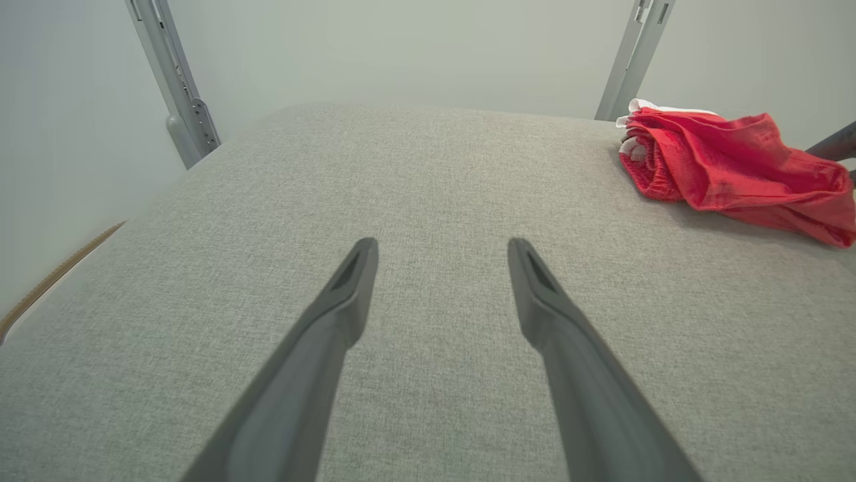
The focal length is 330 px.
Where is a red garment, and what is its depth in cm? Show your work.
Location: (717, 163)
Opposite edges: (732, 217), (758, 116)
Apparent size = √((758 − 732)² + (217 − 116)²) = 104 px
Physical size ≈ 8.7 cm
Distance from the camera = focal length × physical size / apparent size = 330 × 8.7 / 104 = 27.6 cm
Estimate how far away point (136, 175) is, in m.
0.610
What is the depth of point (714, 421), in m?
0.165
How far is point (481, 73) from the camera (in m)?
0.711
